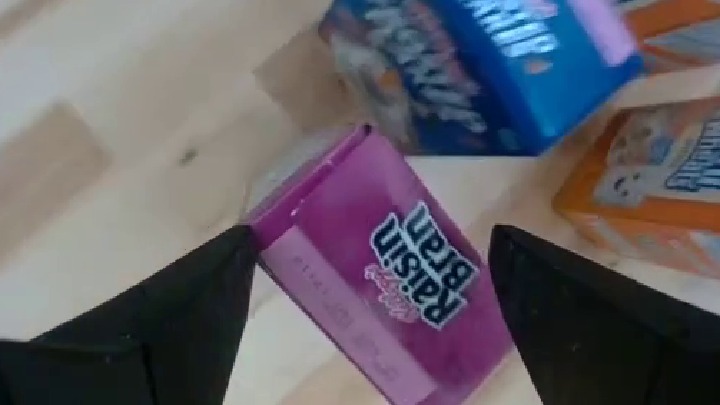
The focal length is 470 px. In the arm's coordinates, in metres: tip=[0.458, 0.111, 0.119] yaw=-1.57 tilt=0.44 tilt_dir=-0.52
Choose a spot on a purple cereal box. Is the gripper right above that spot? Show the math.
Purple cereal box: pixel (384, 269)
Where the gripper would land: (373, 245)
Gap right in the image ≈ 0.002 m
Gap up in the image ≈ -0.005 m
Image right, in the arm's axes = (cos(yaw), sin(yaw)) = (cos(-1.57), sin(-1.57)) = (0.001, -1.000)
Image up, in the arm's axes = (-sin(yaw), cos(yaw)) = (1.000, 0.001)
Move = gap right * image right + gap up * image up = 0.002 * (0.001, -1.000) + (-0.005) * (1.000, 0.001) = (-0.005, -0.002) m
Goal = tip + move = (0.458, 0.111) + (-0.005, -0.002) = (0.453, 0.109) m
Length of the move = sqrt((-0.005)^2 + (-0.002)^2) = 0.005 m
Lined up (within 0.02 m)? 0.005 < 0.02, so yes
